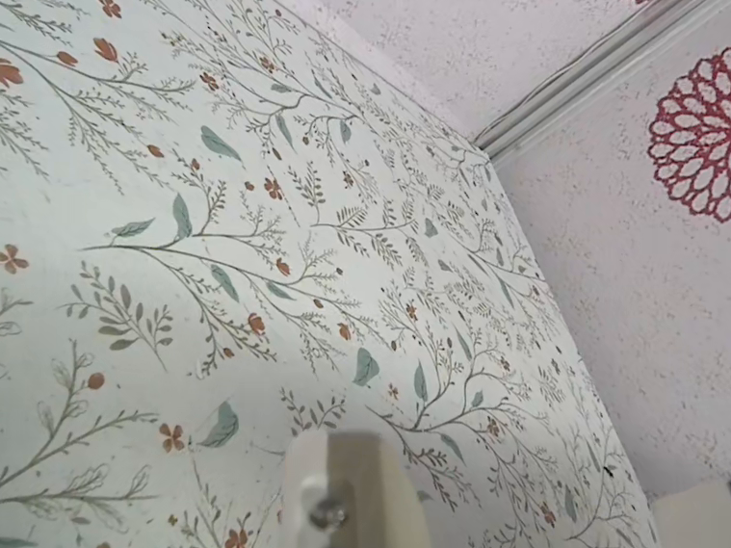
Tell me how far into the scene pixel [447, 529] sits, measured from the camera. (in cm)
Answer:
Approx. 39.5 cm.
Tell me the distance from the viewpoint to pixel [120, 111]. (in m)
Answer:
Approx. 0.349 m.
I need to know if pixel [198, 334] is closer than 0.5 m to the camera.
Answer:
Yes.
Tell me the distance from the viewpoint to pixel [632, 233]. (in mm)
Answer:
Approx. 828 mm.
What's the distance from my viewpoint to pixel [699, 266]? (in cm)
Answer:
Approx. 77.2 cm.
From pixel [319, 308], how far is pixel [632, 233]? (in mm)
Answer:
Approx. 570 mm.
